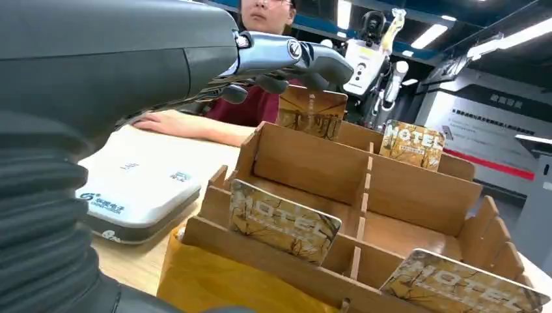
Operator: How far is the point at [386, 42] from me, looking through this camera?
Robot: About 166 cm.
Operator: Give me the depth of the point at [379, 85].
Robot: About 178 cm.
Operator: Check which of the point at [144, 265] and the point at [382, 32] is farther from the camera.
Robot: The point at [382, 32].
